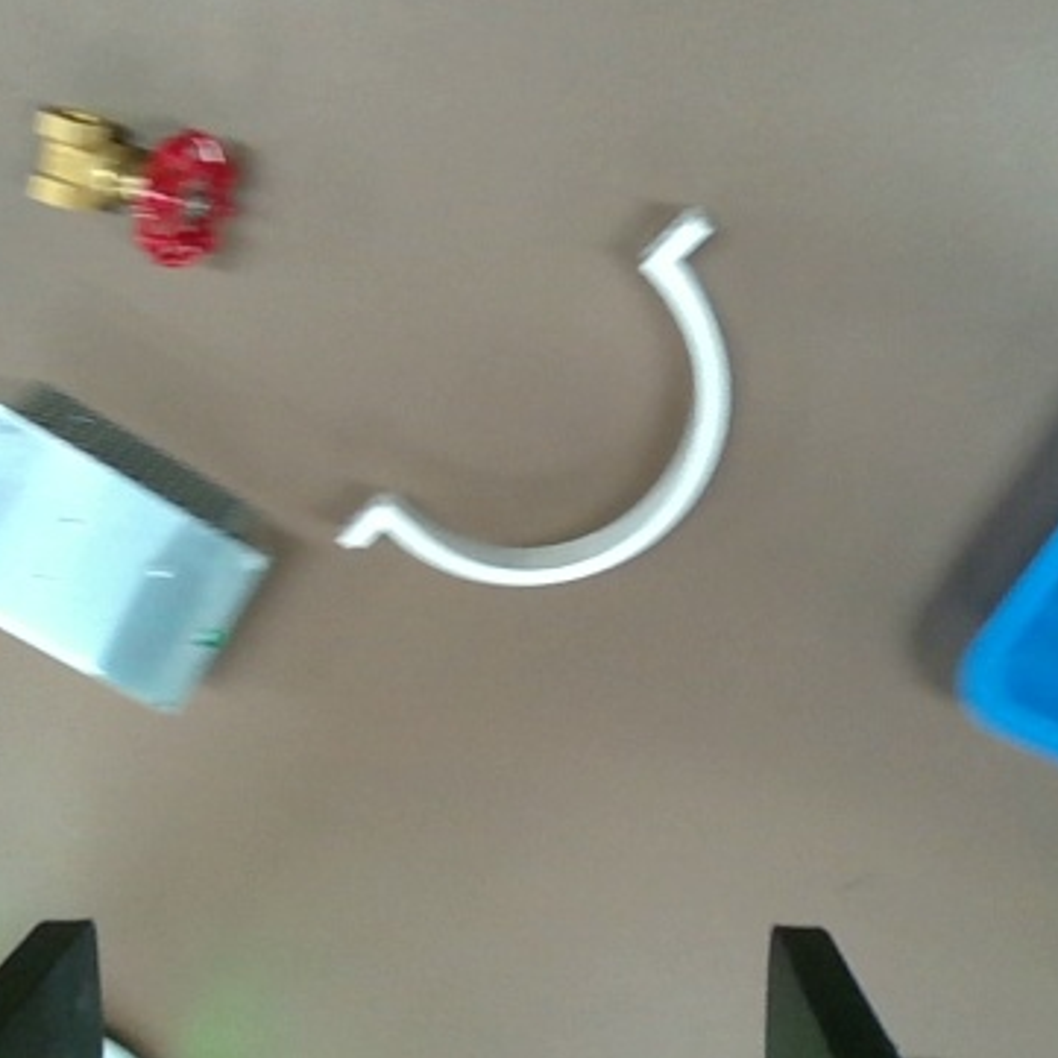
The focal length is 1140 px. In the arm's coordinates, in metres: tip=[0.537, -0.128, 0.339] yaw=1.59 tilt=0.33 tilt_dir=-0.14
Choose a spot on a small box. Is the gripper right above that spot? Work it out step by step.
Small box: at (92, 558)
Where the gripper would land: (521, 373)
Gap right in the picture ≈ -0.183 m
Gap up in the picture ≈ -0.070 m
Picture right, in the arm's axes = (cos(yaw), sin(yaw)) = (cos(1.59), sin(1.59)) = (-0.019, 1.000)
Picture up, in the arm's axes = (-sin(yaw), cos(yaw)) = (-1.000, -0.019)
Move = gap right * picture right + gap up * picture up = -0.183 * (-0.019, 1.000) + (-0.070) * (-1.000, -0.019) = (0.073, -0.182) m
Goal = tip + move = (0.537, -0.128) + (0.073, -0.182) = (0.610, -0.310) m
Distance to move = sqrt(0.073^2 + (-0.182)^2) = 0.196 m
Lined up (within 0.02 m)? 0.196 >= 0.02, so no
